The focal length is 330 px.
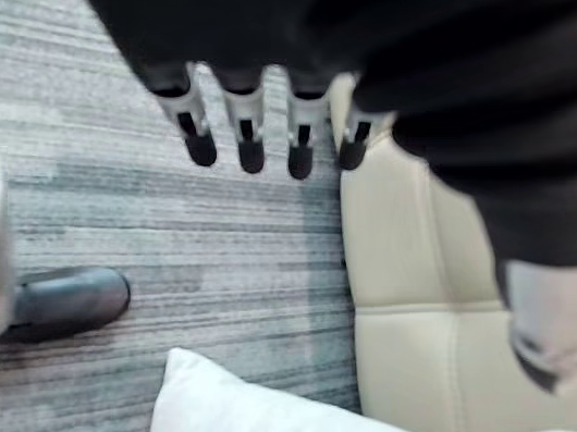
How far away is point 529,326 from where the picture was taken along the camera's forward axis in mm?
135

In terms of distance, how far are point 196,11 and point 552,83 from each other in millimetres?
72

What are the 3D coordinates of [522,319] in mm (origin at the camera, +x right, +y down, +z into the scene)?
(99, 44, 135)

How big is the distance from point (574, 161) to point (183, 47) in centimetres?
9.2

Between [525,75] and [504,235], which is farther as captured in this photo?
[504,235]

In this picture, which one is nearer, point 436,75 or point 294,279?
point 436,75

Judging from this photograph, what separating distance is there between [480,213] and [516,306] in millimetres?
56

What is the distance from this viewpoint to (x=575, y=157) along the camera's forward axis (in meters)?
0.078

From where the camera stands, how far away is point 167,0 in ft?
0.182

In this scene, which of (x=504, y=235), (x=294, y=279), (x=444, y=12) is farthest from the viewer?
(x=294, y=279)

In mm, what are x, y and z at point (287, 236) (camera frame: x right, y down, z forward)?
(-1, 38, 583)

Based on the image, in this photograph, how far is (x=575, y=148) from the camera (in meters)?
0.077

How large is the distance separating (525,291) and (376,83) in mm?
106

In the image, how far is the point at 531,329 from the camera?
135mm

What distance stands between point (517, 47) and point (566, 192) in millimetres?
52

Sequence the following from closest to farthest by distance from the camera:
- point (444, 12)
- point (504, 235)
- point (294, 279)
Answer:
1. point (444, 12)
2. point (504, 235)
3. point (294, 279)

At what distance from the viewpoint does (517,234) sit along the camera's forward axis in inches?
3.97

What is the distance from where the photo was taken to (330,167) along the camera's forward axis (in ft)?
2.146

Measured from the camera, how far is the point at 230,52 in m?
0.067

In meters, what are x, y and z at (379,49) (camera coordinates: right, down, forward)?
(0.015, -0.028, 0.058)

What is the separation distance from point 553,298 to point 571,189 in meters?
0.059

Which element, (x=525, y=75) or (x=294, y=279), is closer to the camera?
(x=525, y=75)

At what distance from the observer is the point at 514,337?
0.151m
